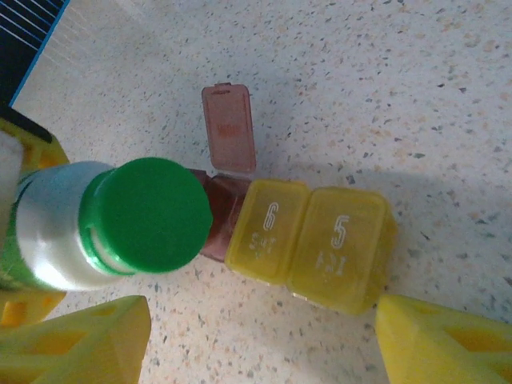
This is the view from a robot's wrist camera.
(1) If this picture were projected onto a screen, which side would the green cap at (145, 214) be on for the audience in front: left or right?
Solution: Left.
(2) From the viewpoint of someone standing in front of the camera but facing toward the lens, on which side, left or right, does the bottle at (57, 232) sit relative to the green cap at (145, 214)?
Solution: Right.
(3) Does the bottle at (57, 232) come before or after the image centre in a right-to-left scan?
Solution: After.
